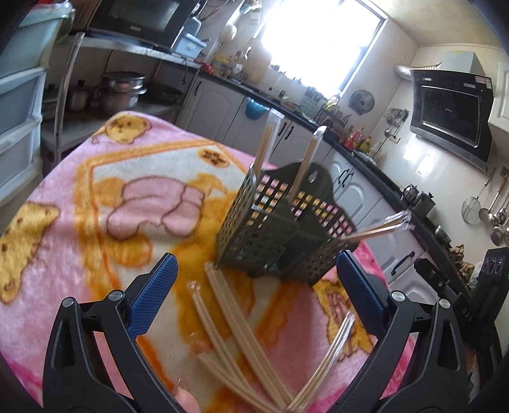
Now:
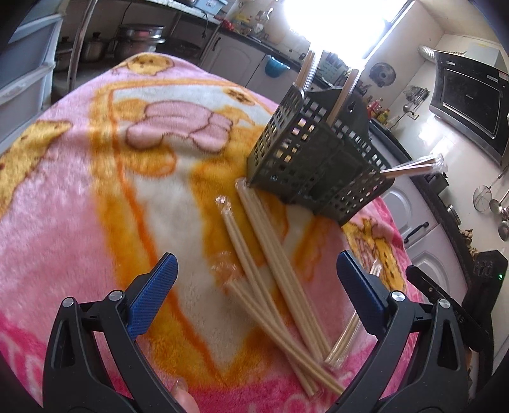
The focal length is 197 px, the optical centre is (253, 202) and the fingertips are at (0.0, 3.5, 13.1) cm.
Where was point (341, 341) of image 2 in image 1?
[306, 388]
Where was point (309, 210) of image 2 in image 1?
[277, 279]
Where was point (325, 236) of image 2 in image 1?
[293, 300]
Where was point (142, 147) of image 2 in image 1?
[121, 238]
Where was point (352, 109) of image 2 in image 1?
[315, 178]
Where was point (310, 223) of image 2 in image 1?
[277, 292]
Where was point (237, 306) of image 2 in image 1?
[206, 372]
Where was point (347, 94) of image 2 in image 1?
[307, 164]
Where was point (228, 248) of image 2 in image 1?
[198, 328]
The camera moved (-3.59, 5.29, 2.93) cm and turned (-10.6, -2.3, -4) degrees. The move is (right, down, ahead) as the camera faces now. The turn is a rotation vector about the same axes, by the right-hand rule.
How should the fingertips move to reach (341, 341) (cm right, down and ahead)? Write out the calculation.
Same point in image 1: (306, 388)
Lens distortion: too large to triangulate
Estimated depth ≈ 13.9 cm
Right of the camera ≈ 8.4 cm
Down from the camera ≈ 13.4 cm
Offset = (right, down, depth) - fingertips = (8.4, 13.4, 13.9) - (0.0, 3.5, 13.1) = (8.4, 9.9, 0.8) cm
Between the fingers? no
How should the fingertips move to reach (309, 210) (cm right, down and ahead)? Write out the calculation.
Same point in image 1: (277, 279)
Lens distortion: too large to triangulate
Estimated depth ≈ 26.5 cm
Right of the camera ≈ 7.7 cm
Down from the camera ≈ 1.1 cm
Offset = (right, down, depth) - fingertips = (7.7, 1.1, 26.5) - (0.0, 3.5, 13.1) = (7.7, -2.4, 13.4) cm
Between the fingers? no
